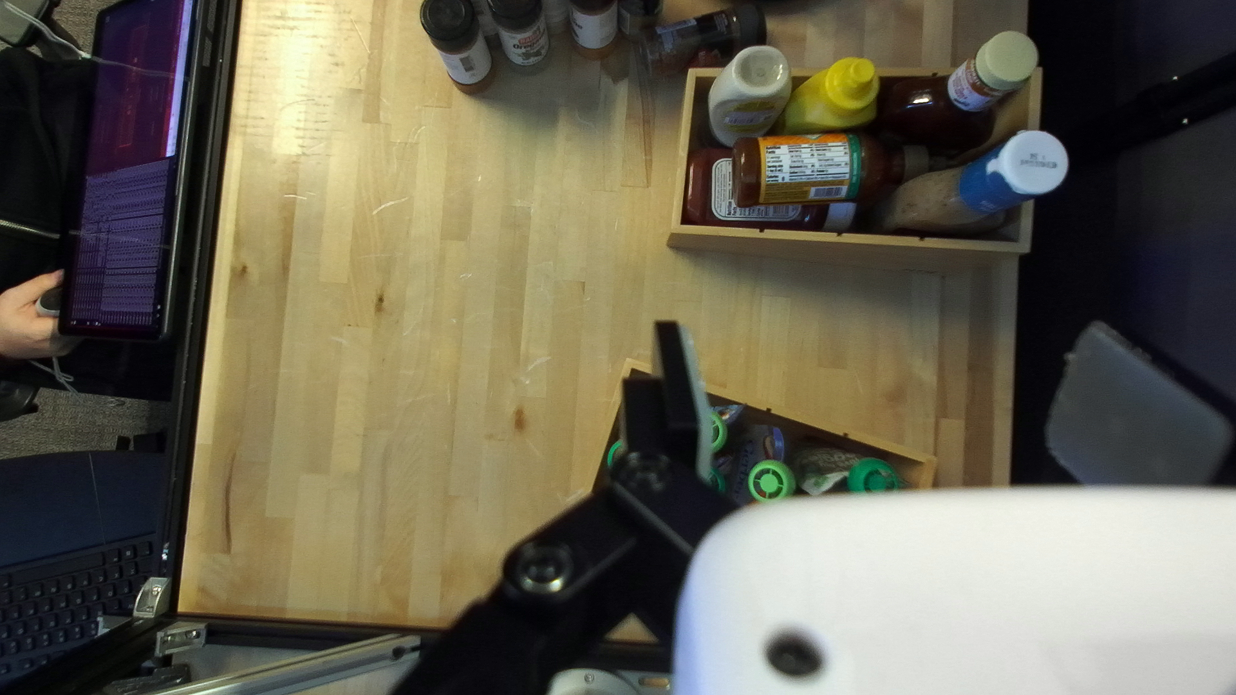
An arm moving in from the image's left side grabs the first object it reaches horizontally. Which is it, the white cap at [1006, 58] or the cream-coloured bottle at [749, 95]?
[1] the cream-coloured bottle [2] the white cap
[1] the cream-coloured bottle
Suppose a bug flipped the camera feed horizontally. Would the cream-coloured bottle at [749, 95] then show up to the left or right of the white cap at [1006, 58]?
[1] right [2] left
[1] right
